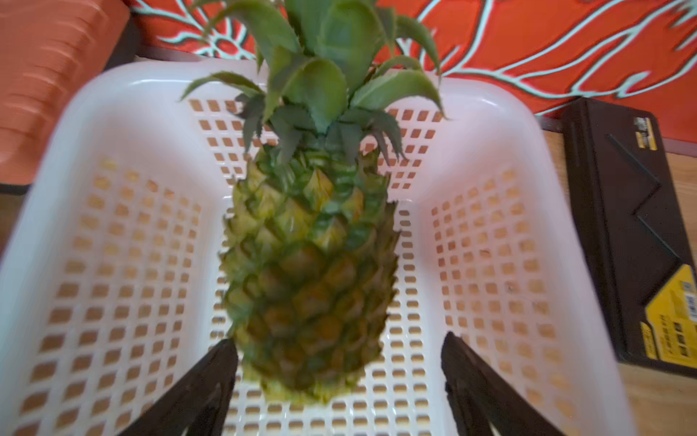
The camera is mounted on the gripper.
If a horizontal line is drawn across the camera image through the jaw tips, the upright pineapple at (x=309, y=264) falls above it.
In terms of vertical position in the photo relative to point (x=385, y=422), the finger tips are further up.
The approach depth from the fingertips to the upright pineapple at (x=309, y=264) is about 1.4 cm.
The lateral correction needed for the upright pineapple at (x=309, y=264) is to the left.
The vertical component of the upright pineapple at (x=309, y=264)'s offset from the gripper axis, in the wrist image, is 2.9 cm up.
